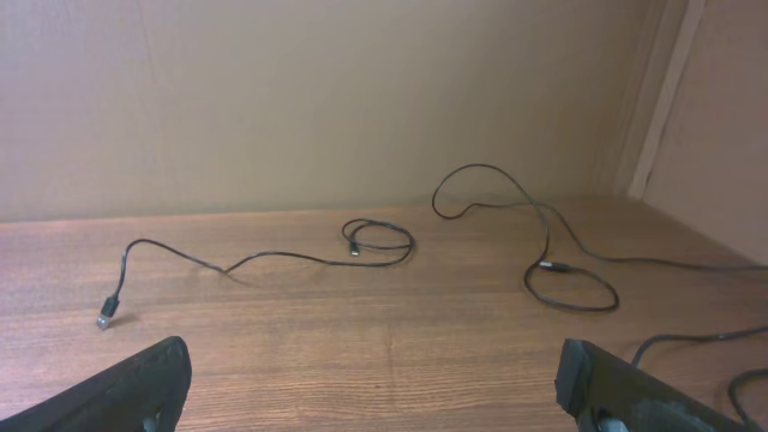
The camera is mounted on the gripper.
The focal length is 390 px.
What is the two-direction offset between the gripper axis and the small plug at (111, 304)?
You'd move 268 mm left and 167 mm down.
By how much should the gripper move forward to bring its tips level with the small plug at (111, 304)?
That'd be 236 mm.
